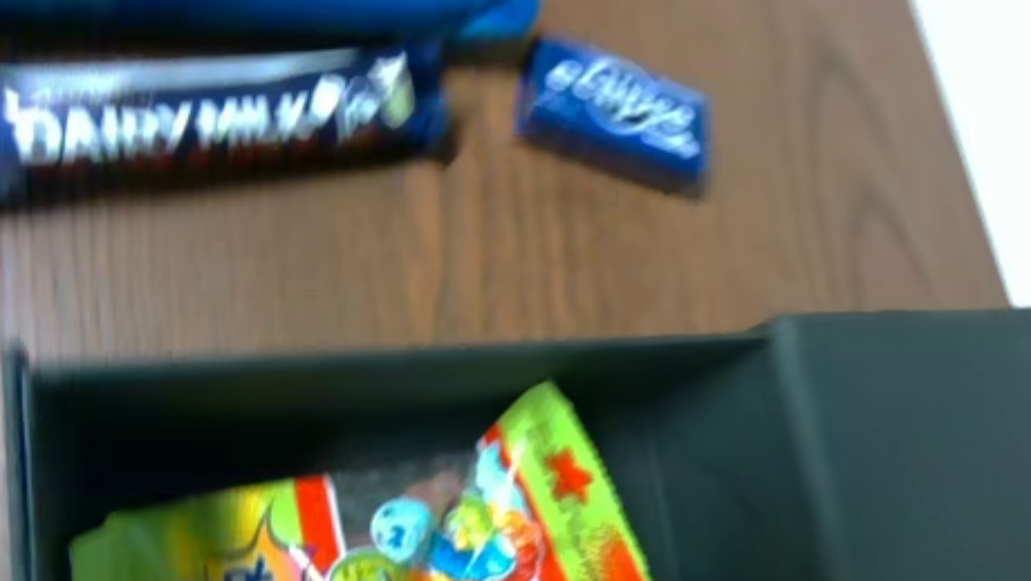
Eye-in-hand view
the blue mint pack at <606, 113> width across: 4 centimetres
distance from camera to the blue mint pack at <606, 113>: 28 centimetres
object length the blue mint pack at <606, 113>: 8 centimetres
